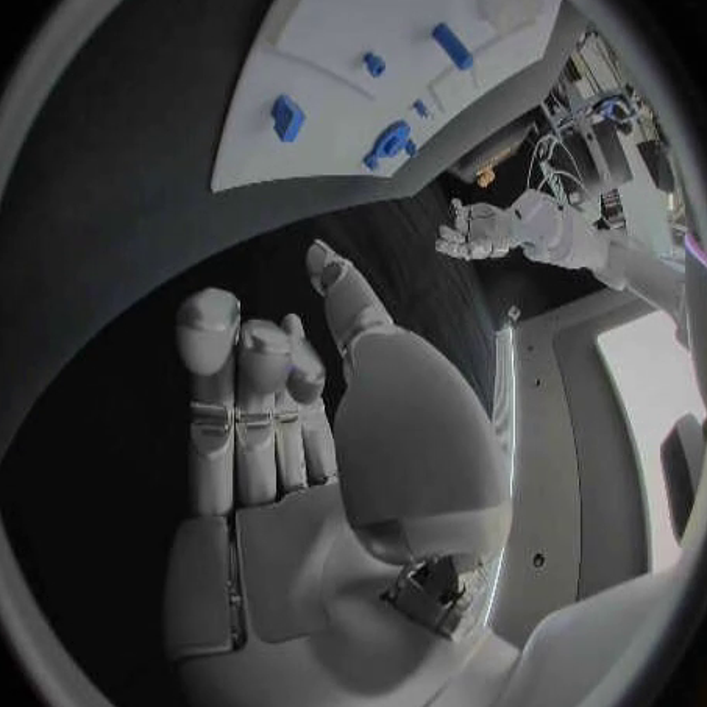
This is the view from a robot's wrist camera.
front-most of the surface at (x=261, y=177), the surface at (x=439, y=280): The surface at (x=261, y=177)
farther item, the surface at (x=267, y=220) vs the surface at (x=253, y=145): The surface at (x=267, y=220)
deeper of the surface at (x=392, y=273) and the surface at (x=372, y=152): The surface at (x=392, y=273)
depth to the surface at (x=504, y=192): 79.0 inches
